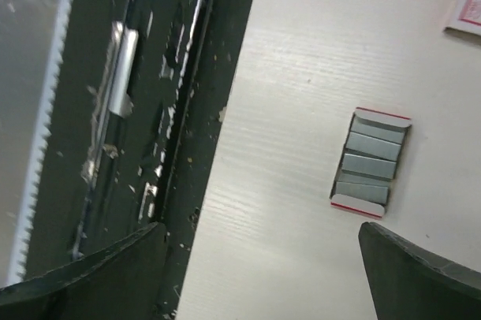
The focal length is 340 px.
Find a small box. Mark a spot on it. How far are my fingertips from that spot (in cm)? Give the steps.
Where the fingertips would meet: at (262, 228), depth ≈ 15.0 cm
Small box: at (377, 135), depth ≈ 24.3 cm
Ahead = object depth − fingertip depth = 24.3 − 15.0 = 9.3 cm
Right of the fingertips ≈ 8.1 cm
Down from the fingertips ≈ -5.6 cm
Straight-line distance = √(ahead² + right² + down²) = √(9.3² + 8.1² + (-5.6)²) = 13.5 cm
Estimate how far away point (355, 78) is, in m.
0.250
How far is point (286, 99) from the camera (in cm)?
26.1
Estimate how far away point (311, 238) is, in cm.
26.3
